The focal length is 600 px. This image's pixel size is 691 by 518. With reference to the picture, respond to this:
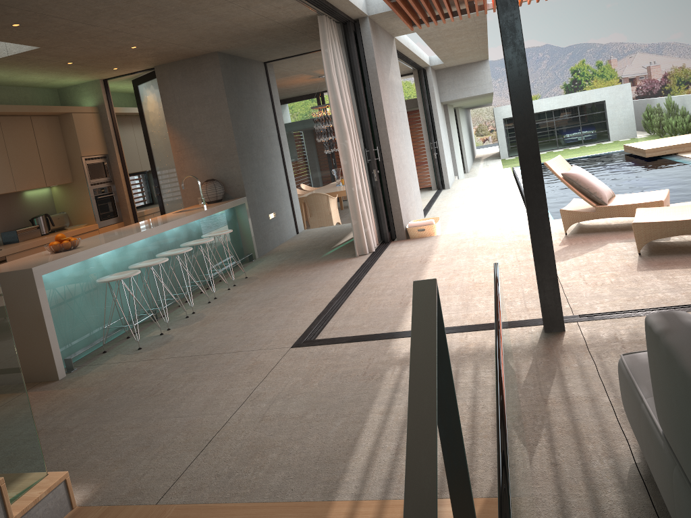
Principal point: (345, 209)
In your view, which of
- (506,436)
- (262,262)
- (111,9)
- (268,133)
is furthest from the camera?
(268,133)

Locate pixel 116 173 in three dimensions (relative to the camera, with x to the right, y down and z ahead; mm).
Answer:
(-3424, -528, 8912)

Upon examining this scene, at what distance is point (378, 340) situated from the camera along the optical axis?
13.8 ft

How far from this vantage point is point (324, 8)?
21.8ft

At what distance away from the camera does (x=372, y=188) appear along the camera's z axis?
8.08 metres

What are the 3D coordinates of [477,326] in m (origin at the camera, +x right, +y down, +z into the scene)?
(0.91, 0.81, 4.13)

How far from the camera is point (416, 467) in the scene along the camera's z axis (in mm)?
1299

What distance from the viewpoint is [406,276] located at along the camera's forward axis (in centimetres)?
598

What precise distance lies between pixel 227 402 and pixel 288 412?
0.50 meters

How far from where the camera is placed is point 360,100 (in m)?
7.85

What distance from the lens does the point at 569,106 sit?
31.1 meters

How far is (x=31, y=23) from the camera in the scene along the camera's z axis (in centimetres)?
536

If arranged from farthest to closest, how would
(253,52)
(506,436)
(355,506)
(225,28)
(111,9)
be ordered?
(253,52) > (225,28) > (111,9) > (355,506) > (506,436)

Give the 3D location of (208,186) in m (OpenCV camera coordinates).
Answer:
(-1.89, -0.31, 8.23)

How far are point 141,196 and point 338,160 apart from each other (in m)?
11.0

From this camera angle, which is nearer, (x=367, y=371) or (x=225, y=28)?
(x=367, y=371)

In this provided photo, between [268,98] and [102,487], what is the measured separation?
25.3ft

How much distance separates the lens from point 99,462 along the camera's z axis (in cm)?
313

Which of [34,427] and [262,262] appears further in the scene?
[262,262]

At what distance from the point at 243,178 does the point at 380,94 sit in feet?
7.52

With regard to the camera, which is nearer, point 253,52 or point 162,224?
point 162,224

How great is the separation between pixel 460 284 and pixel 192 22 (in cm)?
391

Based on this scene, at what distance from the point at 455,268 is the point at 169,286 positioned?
123 inches
